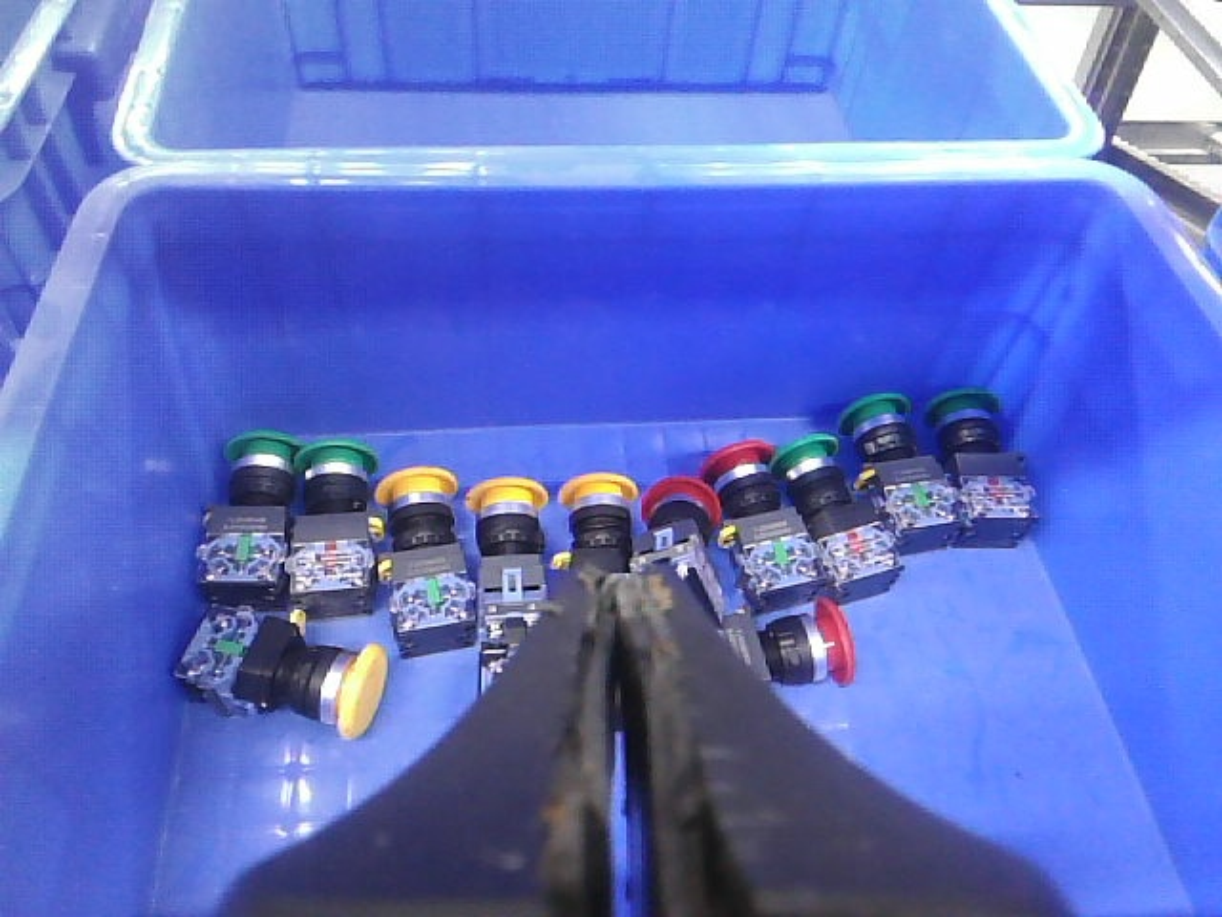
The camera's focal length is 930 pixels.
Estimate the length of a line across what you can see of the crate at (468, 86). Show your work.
Actual size ≈ 42.3 cm
Edge pixels: (126, 90), (1075, 90)
Size in the image = 1075 - 126 = 949 px
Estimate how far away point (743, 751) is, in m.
0.074
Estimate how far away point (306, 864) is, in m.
0.057
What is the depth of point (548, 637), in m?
0.103
